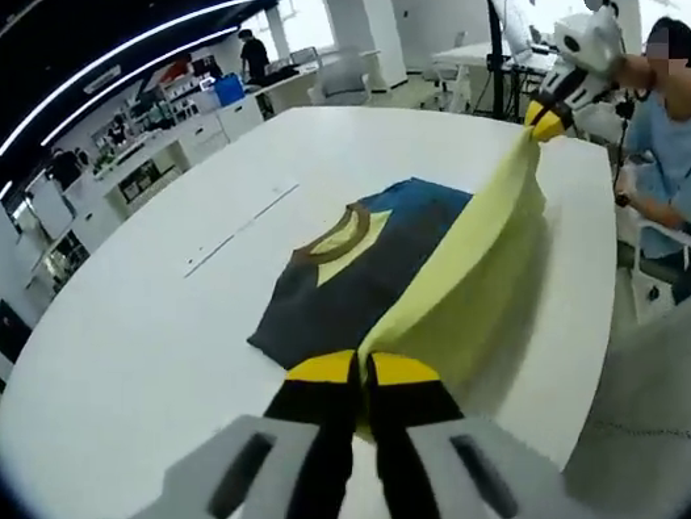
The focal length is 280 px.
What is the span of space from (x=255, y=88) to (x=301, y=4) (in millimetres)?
3948

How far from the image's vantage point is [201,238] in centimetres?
50.4

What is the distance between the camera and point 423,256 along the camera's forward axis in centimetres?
32.5

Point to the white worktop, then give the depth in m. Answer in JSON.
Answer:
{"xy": [163, 309], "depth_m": 0.389}

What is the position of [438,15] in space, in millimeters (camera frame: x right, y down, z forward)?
(1496, -4021, 3050)

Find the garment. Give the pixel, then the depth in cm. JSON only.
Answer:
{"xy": [360, 272], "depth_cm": 33.5}

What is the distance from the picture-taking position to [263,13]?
4.332m

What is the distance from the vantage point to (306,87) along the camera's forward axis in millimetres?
2597

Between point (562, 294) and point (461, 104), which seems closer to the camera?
point (562, 294)

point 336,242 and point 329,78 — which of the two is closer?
point 336,242

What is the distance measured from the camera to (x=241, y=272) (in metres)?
0.401

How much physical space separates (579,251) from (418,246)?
0.220 meters

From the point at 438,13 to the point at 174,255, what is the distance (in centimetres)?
511.4

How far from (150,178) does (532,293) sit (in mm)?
4988

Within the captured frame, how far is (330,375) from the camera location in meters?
0.099

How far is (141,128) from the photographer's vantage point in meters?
3.933

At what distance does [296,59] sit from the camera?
12.145 ft

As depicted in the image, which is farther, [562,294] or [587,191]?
[587,191]

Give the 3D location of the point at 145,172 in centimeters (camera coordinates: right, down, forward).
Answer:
(-333.6, -133.3, 352.3)

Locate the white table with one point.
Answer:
(124,363)
